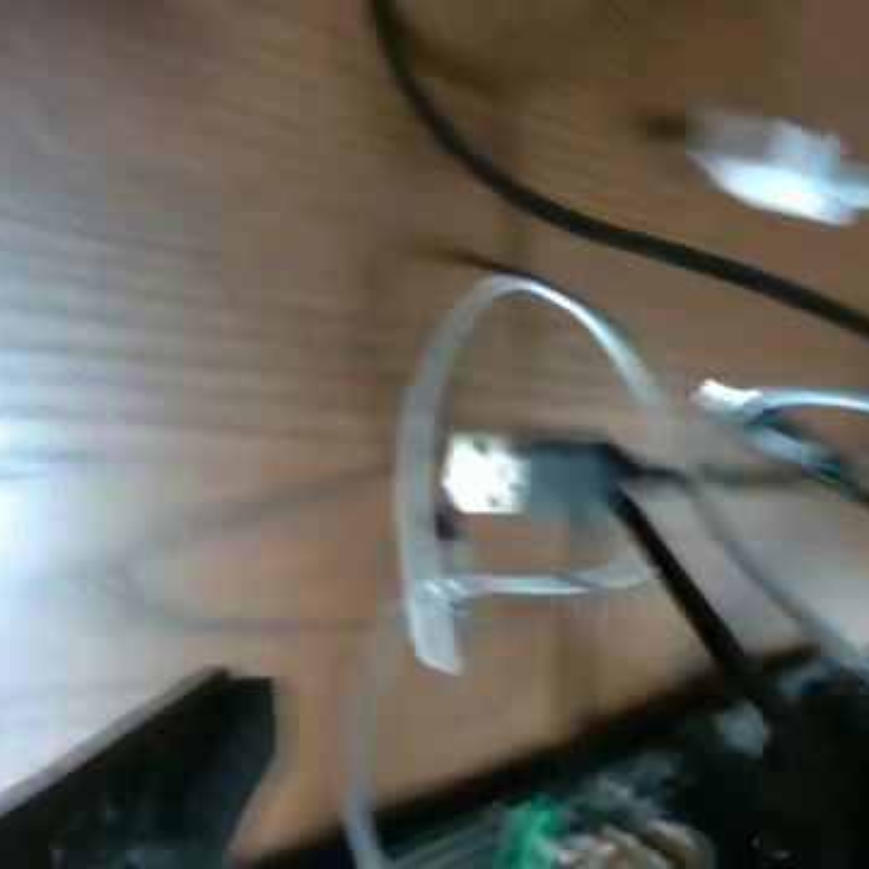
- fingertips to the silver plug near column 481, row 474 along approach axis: 16.3 cm
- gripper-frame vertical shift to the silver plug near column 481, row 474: down by 5.7 cm
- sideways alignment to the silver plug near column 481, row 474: left by 1.8 cm
